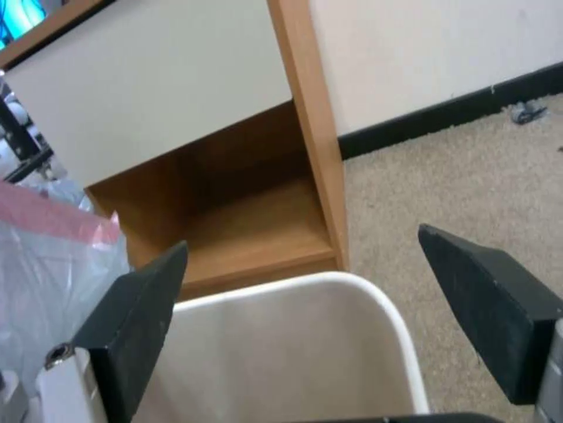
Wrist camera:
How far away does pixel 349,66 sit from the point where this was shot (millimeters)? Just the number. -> 708
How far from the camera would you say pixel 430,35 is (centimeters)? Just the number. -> 66.0
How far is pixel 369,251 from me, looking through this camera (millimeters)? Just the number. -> 546
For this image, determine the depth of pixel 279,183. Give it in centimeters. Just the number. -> 68.2
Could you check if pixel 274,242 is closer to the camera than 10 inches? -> nope
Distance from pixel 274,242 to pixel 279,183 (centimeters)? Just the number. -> 15.5
